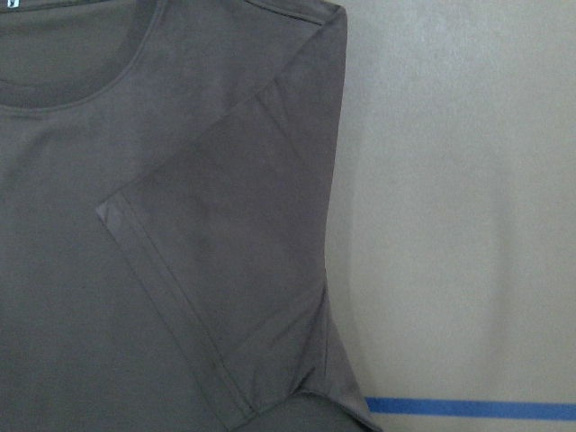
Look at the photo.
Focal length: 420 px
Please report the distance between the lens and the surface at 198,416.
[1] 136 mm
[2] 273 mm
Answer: [2] 273 mm
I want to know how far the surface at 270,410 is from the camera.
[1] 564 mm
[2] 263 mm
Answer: [2] 263 mm
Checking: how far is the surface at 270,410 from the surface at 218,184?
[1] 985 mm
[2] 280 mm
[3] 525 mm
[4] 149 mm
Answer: [4] 149 mm
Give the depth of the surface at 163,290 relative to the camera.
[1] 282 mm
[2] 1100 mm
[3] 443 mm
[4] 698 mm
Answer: [1] 282 mm
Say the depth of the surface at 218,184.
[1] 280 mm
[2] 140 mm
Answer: [1] 280 mm
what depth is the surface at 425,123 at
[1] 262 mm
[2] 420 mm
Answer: [1] 262 mm
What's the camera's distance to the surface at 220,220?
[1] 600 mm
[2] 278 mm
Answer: [2] 278 mm
